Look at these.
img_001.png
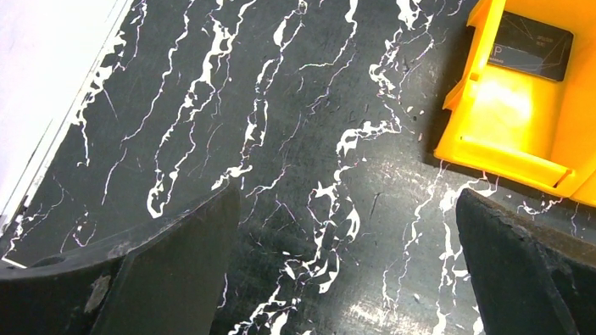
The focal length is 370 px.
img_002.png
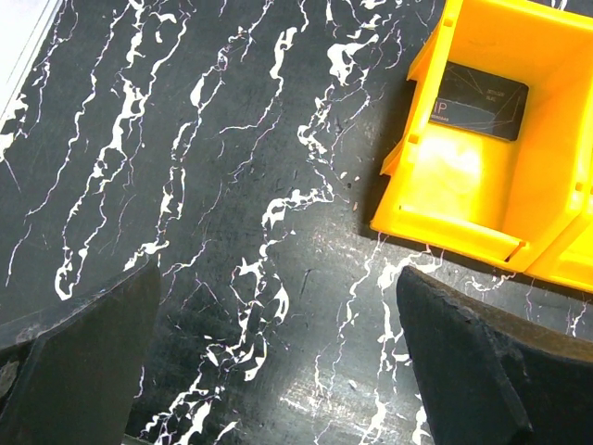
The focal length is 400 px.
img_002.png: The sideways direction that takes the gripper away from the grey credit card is left.
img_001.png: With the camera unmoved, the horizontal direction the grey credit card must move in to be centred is left.
